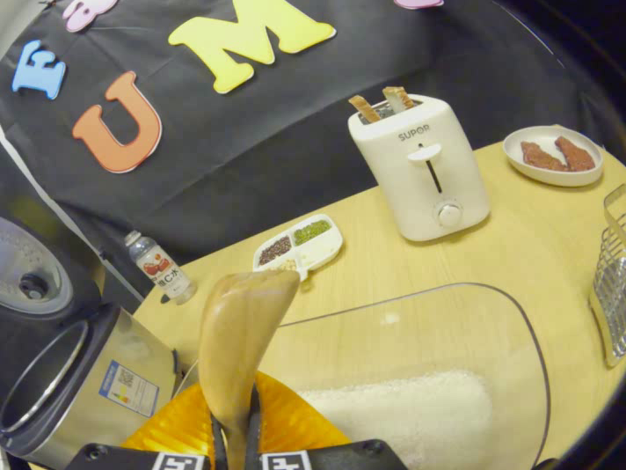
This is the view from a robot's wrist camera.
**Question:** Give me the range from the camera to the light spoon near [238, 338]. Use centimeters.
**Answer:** About 8.7 centimeters from the camera.

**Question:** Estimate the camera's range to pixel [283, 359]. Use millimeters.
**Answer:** Approximately 291 millimeters.

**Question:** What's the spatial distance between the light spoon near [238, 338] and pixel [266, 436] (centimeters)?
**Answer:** 4.3 centimeters or so.

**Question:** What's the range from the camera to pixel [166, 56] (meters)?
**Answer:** I'd say 0.524 meters.

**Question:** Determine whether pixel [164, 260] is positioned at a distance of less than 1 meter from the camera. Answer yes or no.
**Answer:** Yes.

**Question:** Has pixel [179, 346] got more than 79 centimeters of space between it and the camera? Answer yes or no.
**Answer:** No.

